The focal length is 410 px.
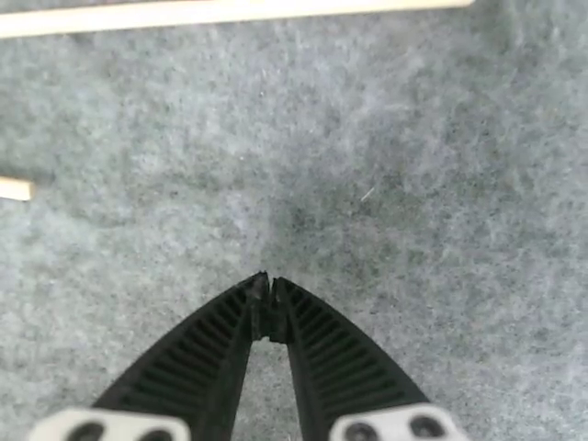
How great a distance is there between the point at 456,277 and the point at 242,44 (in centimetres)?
9.8

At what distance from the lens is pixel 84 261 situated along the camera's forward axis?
12.7 cm

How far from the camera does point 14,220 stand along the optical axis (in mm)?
122

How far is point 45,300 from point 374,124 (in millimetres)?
114

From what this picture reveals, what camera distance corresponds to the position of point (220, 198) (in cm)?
12.5

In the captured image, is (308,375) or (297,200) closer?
(308,375)

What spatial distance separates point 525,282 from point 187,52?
0.420 ft

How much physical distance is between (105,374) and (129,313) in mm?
24

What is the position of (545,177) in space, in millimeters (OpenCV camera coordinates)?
(76, -14, 131)

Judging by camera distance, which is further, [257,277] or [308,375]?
[257,277]

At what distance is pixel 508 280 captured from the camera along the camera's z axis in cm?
13.9

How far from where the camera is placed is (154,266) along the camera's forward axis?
129 mm

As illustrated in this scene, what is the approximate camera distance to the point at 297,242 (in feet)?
0.425

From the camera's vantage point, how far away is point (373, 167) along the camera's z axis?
0.412 feet

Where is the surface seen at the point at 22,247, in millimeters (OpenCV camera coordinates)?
(-84, 8, 124)

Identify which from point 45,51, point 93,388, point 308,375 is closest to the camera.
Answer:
point 308,375

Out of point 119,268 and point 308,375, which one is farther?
point 119,268

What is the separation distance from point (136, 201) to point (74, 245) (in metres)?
0.023

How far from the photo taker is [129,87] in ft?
0.381

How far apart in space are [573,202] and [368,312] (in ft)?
0.245

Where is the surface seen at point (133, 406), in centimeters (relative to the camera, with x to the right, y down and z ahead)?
(-3.1, 3.4, 7.6)

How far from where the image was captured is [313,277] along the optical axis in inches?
5.23

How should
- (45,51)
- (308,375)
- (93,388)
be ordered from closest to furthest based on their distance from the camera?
(308,375)
(45,51)
(93,388)
